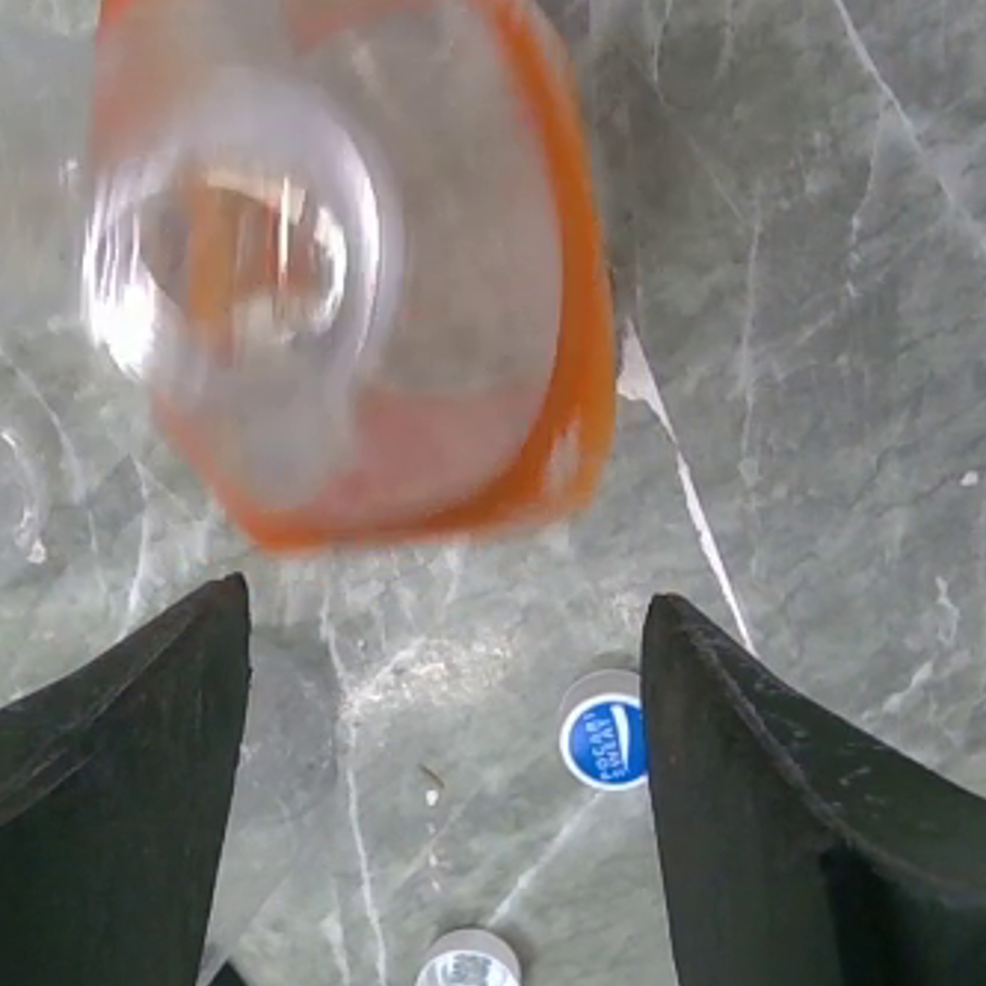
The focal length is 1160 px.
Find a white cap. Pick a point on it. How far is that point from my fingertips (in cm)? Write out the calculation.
Where the fingertips would meet: at (447, 607), depth: about 14.9 cm
White cap: at (469, 981), depth: about 35.1 cm
Forward = object depth - fingertip depth = 35.1 - 14.9 = 20.2 cm
Right of the fingertips: about -0.1 cm
Down from the fingertips: about 13.8 cm
Straight-line distance = sqrt(forward^2 + right^2 + down^2) = sqrt(20.2^2 + (-0.1)^2 + 13.8^2) = 24.5 cm
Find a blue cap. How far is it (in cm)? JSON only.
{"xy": [599, 738], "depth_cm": 31.2}
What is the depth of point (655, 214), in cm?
29.2
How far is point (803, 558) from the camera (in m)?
0.31
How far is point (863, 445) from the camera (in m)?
0.30
